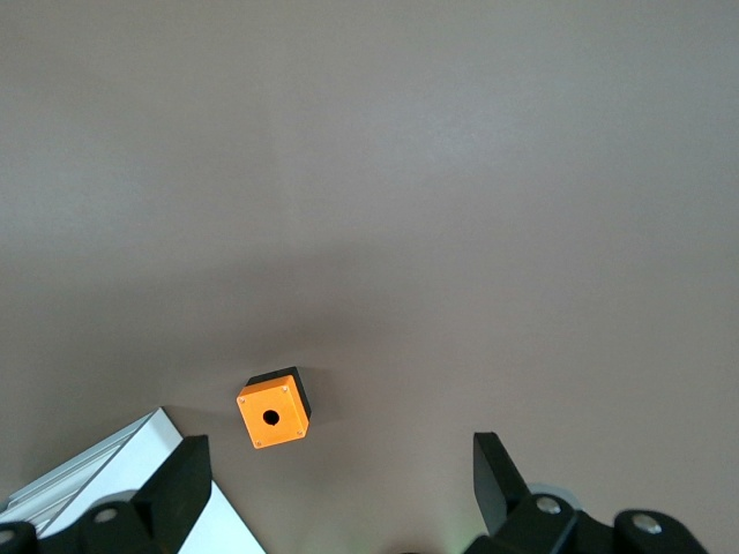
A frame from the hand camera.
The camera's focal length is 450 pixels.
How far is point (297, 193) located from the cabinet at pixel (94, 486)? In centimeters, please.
about 40.7cm

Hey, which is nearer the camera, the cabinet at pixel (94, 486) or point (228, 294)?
the cabinet at pixel (94, 486)

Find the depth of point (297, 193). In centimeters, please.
about 58.6cm

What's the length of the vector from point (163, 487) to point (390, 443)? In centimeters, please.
about 58.0cm

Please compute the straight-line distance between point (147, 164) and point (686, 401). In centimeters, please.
about 81.4cm

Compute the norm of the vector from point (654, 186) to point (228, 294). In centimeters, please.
about 58.3cm

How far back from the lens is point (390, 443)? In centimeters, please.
about 65.8cm

